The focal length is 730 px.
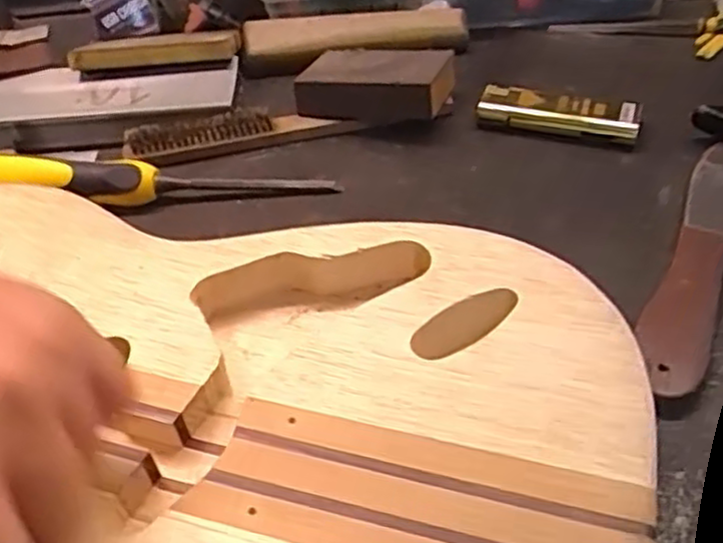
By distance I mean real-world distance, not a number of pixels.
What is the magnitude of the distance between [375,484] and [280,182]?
0.246m

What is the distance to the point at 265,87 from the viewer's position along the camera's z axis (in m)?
0.582

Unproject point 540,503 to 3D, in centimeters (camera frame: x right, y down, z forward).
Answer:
(6.8, 8.8, 27.6)

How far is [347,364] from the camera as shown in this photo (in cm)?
32.8

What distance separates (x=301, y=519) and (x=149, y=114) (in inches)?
13.49

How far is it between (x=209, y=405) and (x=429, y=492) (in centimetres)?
11.1

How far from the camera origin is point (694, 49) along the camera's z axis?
59.3 cm

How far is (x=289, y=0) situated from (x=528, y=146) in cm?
23.9

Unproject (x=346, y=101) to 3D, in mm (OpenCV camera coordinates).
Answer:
(-10, -119, 513)

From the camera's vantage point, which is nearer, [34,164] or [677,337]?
[677,337]

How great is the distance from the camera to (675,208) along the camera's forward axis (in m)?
0.447

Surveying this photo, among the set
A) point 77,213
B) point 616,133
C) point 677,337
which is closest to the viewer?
point 677,337

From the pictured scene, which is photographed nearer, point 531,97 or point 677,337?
point 677,337

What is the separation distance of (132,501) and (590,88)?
445 mm

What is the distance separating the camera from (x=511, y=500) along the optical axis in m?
0.278

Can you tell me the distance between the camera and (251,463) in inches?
11.60

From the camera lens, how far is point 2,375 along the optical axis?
21.8cm

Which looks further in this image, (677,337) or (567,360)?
(677,337)

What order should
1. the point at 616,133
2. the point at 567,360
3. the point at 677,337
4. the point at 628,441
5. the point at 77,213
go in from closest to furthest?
the point at 628,441
the point at 567,360
the point at 677,337
the point at 77,213
the point at 616,133

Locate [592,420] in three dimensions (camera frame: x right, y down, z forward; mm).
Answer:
(95, 61, 300)

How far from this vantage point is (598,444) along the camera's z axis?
0.292 m

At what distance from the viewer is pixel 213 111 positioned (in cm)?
51.8

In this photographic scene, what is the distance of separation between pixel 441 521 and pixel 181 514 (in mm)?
99
